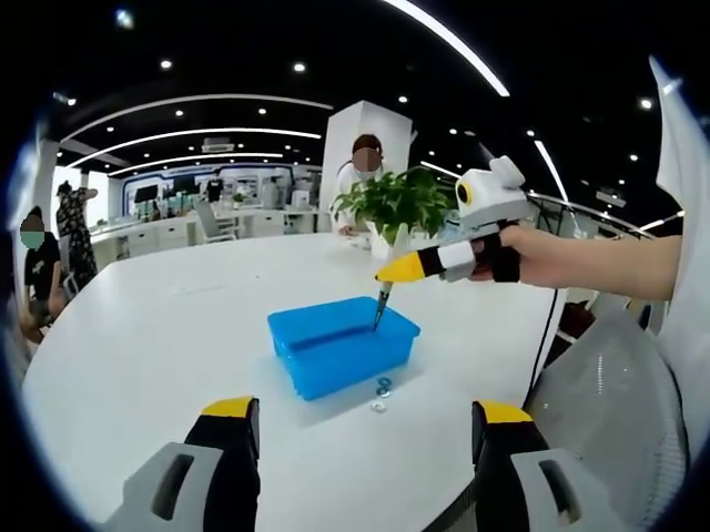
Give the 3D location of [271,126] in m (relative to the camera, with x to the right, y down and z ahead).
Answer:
(-1.896, -3.176, 3.466)

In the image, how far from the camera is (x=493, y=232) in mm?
200

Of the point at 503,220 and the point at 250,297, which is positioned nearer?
the point at 503,220

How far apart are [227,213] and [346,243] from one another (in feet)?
6.76

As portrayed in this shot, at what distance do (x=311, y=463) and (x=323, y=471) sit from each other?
1.3 cm

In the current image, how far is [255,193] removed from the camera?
4.48 meters

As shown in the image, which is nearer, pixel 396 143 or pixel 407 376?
pixel 407 376

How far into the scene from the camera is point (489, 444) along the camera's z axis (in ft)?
0.21

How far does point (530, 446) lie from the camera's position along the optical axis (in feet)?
0.18

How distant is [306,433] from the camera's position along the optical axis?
19.0 centimetres

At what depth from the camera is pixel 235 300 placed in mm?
424

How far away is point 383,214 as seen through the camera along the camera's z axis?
71.6 cm

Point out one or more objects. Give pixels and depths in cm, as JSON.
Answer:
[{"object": "potted plant", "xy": [394, 204], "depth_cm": 66.0}, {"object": "container", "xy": [332, 348], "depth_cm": 32.3}, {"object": "tweezers", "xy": [382, 306], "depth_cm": 25.0}]

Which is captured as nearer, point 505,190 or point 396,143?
point 505,190

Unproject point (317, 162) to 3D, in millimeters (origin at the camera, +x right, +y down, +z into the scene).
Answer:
(-1161, -2927, 4736)

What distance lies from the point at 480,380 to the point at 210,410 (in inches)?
12.40

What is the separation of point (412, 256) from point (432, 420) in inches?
6.98

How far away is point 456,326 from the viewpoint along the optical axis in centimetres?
42.4
